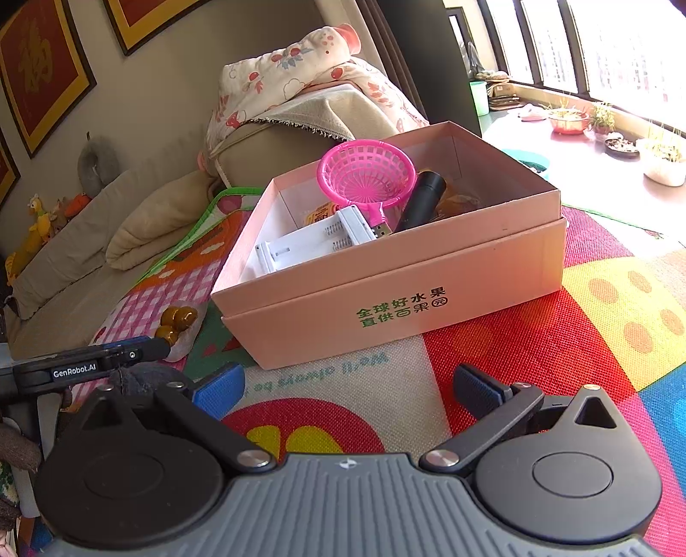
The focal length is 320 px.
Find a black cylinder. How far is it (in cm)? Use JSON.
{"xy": [429, 186], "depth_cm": 21.5}
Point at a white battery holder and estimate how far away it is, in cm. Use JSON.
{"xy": [346, 229], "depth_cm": 20.7}
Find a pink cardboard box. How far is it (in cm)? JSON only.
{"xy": [441, 273], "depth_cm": 15.5}
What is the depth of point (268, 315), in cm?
17.4
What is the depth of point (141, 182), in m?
1.021
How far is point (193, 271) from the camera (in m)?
0.388
